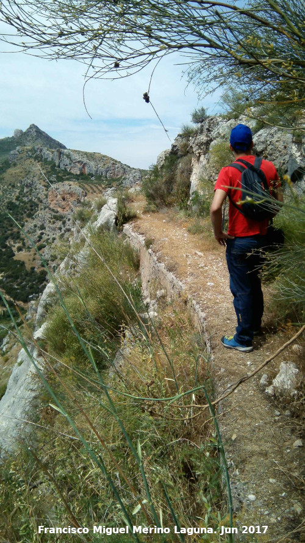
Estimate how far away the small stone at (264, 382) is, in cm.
241.7
